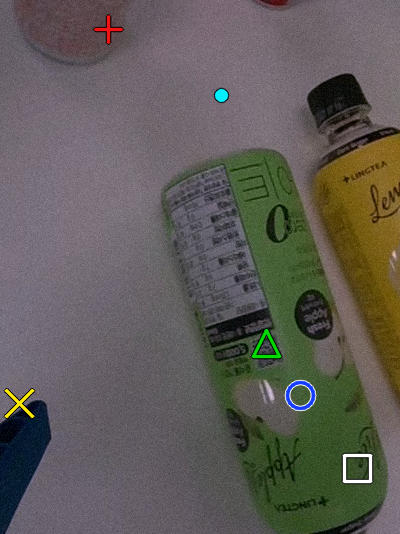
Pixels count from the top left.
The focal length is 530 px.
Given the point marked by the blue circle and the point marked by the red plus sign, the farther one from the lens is the point marked by the red plus sign.
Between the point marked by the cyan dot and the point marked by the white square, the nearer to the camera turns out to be the point marked by the white square.
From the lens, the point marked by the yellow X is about 23.2 cm away.
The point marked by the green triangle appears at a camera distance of 21.6 cm.
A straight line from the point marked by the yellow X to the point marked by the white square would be 14.3 cm long.
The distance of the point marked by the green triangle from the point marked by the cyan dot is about 15.8 cm.
